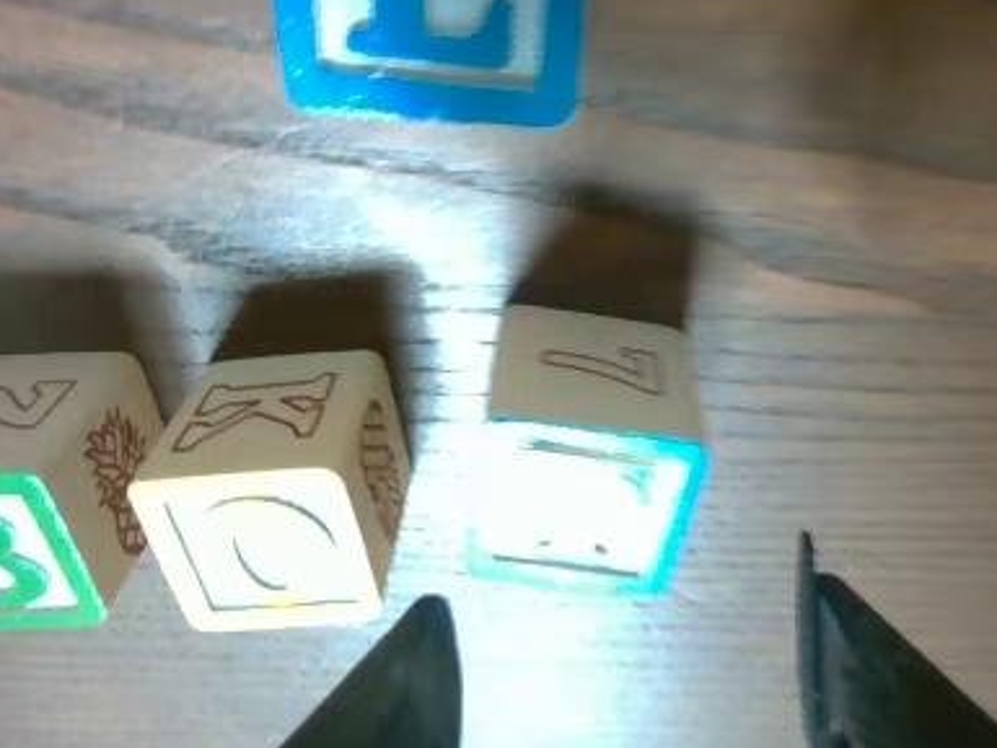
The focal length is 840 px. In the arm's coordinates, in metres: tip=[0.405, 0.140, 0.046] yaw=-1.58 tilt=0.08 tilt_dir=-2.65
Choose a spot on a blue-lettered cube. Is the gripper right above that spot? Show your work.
Blue-lettered cube: at (596, 459)
Going straight down, the gripper lands at: (601, 516)
Gap right in the picture ≈ -0.001 m
Gap up in the picture ≈ 0.010 m
Picture right, in the arm's axes = (cos(yaw), sin(yaw)) = (cos(-1.58), sin(-1.58)) = (-0.009, -1.000)
Picture up, in the arm's axes = (-sin(yaw), cos(yaw)) = (1.000, -0.009)
Move = gap right × picture right + gap up × picture up = -0.001 × (-0.009, -1.000) + 0.010 × (1.000, -0.009) = (0.010, 0.001) m
Goal = tip + move = (0.405, 0.140) + (0.010, 0.001) = (0.415, 0.141) m
Length of the move = √(0.010² + 0.001²) = 0.010 m
Lined up (within 0.02 m)? 0.010 < 0.02, so yes
